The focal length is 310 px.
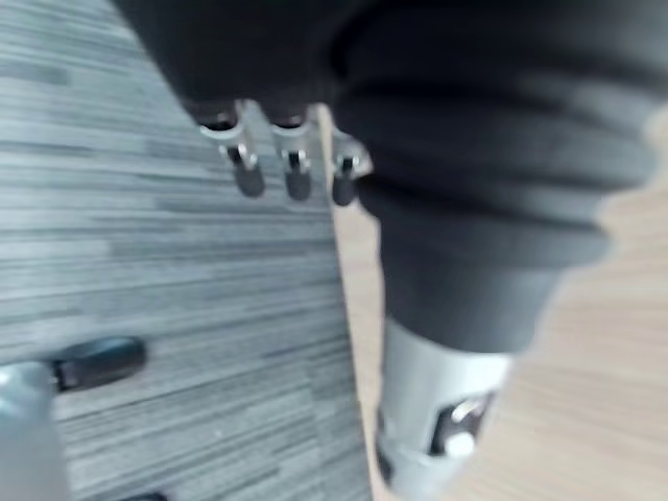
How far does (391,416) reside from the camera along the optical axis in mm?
90

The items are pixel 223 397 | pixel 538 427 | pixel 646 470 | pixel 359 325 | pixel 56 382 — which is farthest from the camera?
pixel 359 325

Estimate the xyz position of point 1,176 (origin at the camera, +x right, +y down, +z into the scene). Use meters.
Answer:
(-0.497, -0.117, 0.454)

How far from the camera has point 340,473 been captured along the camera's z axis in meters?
0.678

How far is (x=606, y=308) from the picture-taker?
32.5 centimetres

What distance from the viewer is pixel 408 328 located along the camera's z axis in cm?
7.1

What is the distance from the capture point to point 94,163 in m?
0.520

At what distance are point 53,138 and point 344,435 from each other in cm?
77.0

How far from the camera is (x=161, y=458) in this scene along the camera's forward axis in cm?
50.9

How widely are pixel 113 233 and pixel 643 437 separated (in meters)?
0.740

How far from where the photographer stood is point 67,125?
1.665 ft

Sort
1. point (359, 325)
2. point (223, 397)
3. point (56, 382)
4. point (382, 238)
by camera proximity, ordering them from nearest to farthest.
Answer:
point (382, 238) → point (56, 382) → point (223, 397) → point (359, 325)

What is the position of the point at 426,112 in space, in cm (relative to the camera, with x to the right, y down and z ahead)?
(1.1, -2.0, 4.3)

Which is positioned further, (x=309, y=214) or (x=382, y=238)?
(x=309, y=214)

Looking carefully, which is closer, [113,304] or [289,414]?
[113,304]

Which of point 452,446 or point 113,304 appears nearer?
point 452,446

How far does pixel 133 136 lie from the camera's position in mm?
555

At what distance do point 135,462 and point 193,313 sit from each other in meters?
0.241

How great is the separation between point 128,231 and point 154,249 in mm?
49

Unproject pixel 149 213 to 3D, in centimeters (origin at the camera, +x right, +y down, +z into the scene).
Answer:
(-33.5, -7.7, 55.1)

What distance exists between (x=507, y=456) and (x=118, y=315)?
0.615m

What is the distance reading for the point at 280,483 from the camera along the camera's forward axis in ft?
1.986

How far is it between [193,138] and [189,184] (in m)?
0.093
